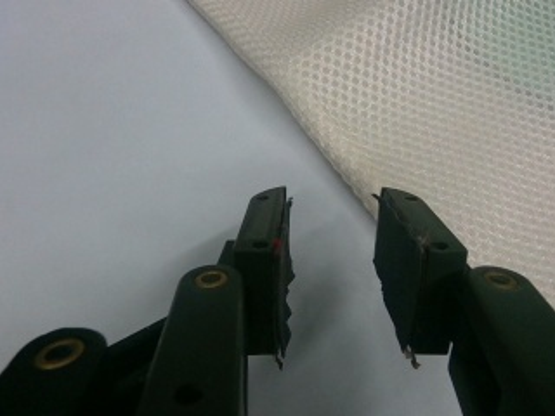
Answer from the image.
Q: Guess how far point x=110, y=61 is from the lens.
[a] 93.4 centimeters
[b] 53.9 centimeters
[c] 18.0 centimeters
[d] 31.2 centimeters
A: c
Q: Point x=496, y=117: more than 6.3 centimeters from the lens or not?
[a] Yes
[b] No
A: a
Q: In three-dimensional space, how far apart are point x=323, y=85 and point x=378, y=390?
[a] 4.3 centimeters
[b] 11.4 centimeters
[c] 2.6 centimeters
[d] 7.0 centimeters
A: b
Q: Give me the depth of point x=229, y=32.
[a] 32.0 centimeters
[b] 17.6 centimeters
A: b
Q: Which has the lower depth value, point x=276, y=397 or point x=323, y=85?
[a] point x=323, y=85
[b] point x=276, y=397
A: b
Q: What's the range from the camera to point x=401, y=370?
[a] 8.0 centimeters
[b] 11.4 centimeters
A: b
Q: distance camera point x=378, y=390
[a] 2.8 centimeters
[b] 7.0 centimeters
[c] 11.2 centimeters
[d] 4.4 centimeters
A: c
